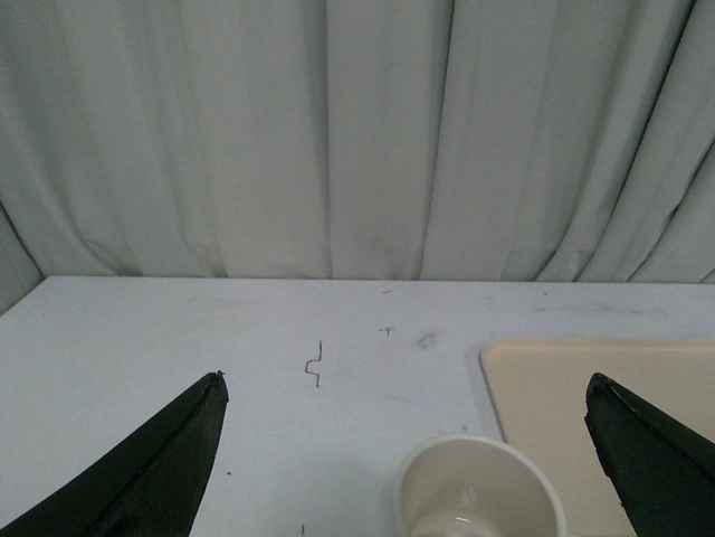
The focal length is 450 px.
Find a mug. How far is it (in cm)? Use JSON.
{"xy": [479, 490], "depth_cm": 30.7}
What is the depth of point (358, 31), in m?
0.409
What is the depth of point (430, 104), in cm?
44.8
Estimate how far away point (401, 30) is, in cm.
40.9
